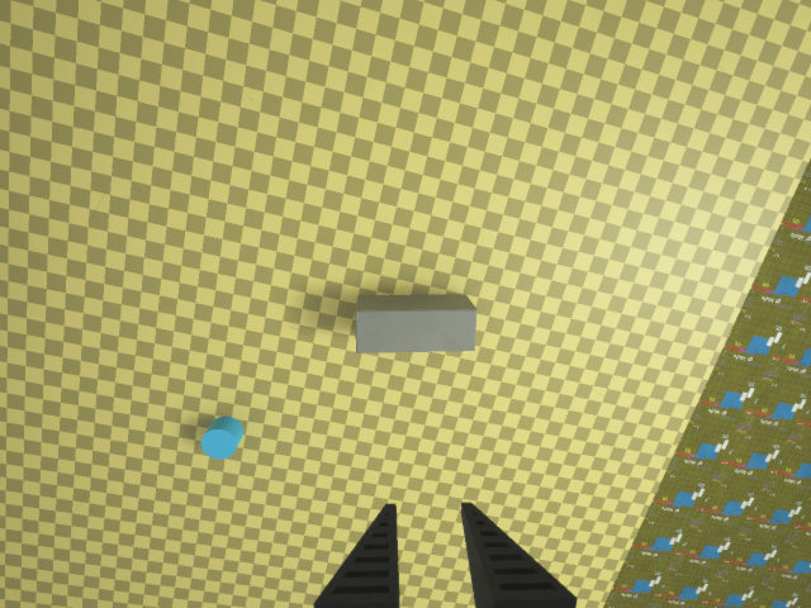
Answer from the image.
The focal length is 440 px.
my fingertips and the cylinder at (222, 437): how far apart?
12 inches
In the wrist camera, up or down from the end effector centerline, how far is the spot at (617, 37)?
up by 9 inches
how much further does the gripper need to advance to be level with the block at (415, 323)
8 inches
What depth does the camera see the spot at (19, 79) at?
13 inches
What distance lies between the spot at (553, 497) and the tips of the gripper?
15 inches
How far is the spot at (617, 37) in front of your fingers, counting only the gripper's forward direction?
10 inches
How big is the sideways gap from the hand to the spot at (19, 79), and which way?
left by 12 inches
